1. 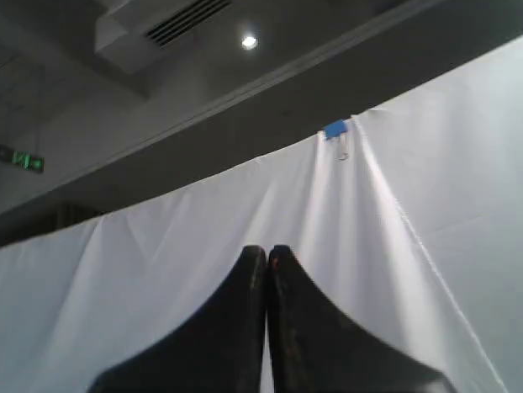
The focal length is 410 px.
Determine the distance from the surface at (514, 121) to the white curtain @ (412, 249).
9.7 in
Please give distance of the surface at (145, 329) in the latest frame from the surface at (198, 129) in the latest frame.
54.5 in
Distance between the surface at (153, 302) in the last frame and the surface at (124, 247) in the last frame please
6.5 in
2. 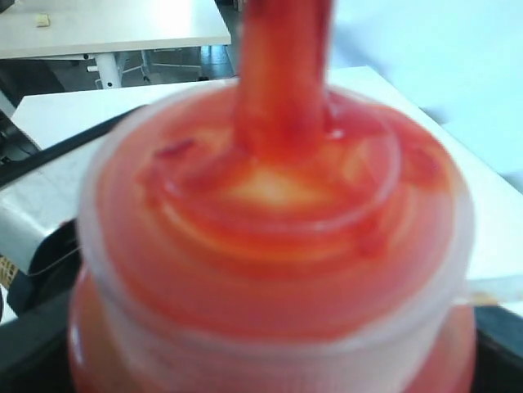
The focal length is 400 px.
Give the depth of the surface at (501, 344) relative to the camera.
3.1 in
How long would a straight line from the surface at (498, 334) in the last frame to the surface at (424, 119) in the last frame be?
25.9 in
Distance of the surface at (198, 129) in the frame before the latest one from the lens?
81.7 in
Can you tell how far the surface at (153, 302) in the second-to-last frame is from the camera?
33.2 in
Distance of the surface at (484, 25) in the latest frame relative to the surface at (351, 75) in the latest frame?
12.5 in
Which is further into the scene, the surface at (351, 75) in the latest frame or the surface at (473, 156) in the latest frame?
The surface at (351, 75) in the latest frame
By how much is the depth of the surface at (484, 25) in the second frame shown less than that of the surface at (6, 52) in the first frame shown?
72.8 in
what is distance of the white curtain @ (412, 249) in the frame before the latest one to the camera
24.6 in
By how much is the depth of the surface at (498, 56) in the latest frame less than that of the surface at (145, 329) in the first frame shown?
12.0 in
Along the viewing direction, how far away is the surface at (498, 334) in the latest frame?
3.1 in
